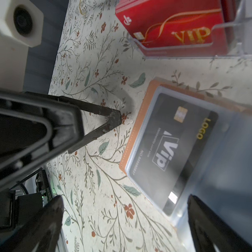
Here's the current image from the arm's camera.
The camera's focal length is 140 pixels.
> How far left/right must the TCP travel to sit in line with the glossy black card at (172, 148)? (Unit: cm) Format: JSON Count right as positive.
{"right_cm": 4.0}
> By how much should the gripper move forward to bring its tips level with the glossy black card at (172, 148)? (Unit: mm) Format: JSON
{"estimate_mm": 35}
